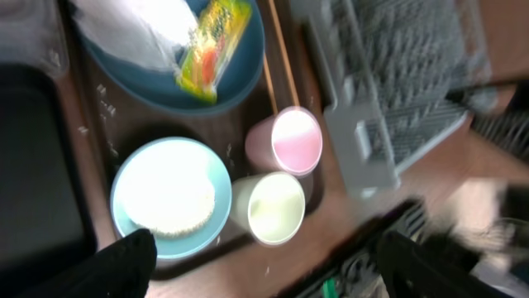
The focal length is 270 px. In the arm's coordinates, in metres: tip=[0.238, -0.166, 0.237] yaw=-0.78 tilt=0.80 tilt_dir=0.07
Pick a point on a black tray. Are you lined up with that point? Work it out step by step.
Black tray: pixel (131, 123)
Where the gripper would land, going straight down: (141, 200)
Offset right in the image ≈ -0.014 m
Offset up in the image ≈ 0.083 m
Image right, in the arm's axes = (cos(yaw), sin(yaw)) = (cos(-0.78), sin(-0.78)) = (0.711, -0.703)
Image up, in the arm's axes = (-sin(yaw), cos(yaw)) = (0.703, 0.711)
Move = offset right × image right + offset up × image up = -0.014 × (0.711, -0.703) + 0.083 × (0.703, 0.711) = (0.048, 0.069) m
Goal = tip + move = (0.238, -0.166) + (0.048, 0.069) = (0.286, -0.097) m
Length of the move = √(0.048² + 0.069²) = 0.084 m
Lined up (within 0.02 m)? 0.084 ≥ 0.02, so no
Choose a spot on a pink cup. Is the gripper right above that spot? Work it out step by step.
Pink cup: pixel (283, 145)
Where the gripper would land, going straight down: (141, 200)
Offset right in the image ≈ 0.169 m
Offset up in the image ≈ 0.071 m
Image right, in the arm's axes = (cos(yaw), sin(yaw)) = (cos(-0.78), sin(-0.78)) = (0.711, -0.703)
Image up, in the arm's axes = (-sin(yaw), cos(yaw)) = (0.703, 0.711)
Move = offset right × image right + offset up × image up = 0.169 × (0.711, -0.703) + 0.071 × (0.703, 0.711) = (0.170, -0.068) m
Goal = tip + move = (0.238, -0.166) + (0.170, -0.068) = (0.408, -0.234) m
Length of the move = √(0.170² + (-0.068)²) = 0.183 m
Lined up (within 0.02 m)? 0.183 ≥ 0.02, so no
